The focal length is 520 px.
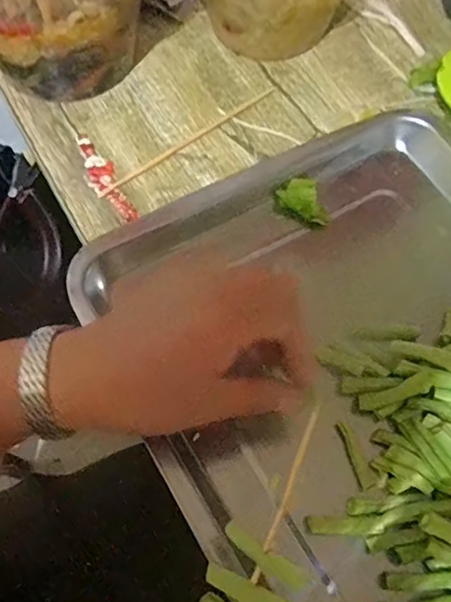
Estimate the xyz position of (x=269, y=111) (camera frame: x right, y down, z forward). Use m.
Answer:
(0.032, -0.142, 0.430)

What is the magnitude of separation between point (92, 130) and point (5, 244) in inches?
6.72

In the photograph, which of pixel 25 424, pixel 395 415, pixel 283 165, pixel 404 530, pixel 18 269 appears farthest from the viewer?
pixel 18 269

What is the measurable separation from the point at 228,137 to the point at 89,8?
125 mm

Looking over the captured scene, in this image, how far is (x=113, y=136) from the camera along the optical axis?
1.351ft

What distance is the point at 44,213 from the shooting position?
0.546 metres

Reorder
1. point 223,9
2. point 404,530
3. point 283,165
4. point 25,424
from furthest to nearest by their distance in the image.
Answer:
point 223,9 → point 283,165 → point 404,530 → point 25,424

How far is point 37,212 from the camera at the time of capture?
0.542 metres

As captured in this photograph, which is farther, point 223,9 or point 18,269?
point 18,269

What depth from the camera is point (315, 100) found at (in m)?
0.438

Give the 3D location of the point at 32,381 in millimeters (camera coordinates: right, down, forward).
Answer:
(-90, 39, 232)

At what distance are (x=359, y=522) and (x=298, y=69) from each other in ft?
1.157

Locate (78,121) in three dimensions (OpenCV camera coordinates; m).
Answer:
(-0.116, -0.135, 0.418)

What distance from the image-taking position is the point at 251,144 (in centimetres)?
41.7

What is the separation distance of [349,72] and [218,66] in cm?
10.4

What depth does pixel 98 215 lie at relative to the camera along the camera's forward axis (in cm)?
37.5

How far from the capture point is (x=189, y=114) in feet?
1.396

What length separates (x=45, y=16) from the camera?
0.359 metres

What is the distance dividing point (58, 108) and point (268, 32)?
6.64 inches

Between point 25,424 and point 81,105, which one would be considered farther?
point 81,105

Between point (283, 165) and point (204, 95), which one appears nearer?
point (283, 165)

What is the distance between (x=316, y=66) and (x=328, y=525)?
35.5 centimetres

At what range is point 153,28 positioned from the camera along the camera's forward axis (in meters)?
0.463
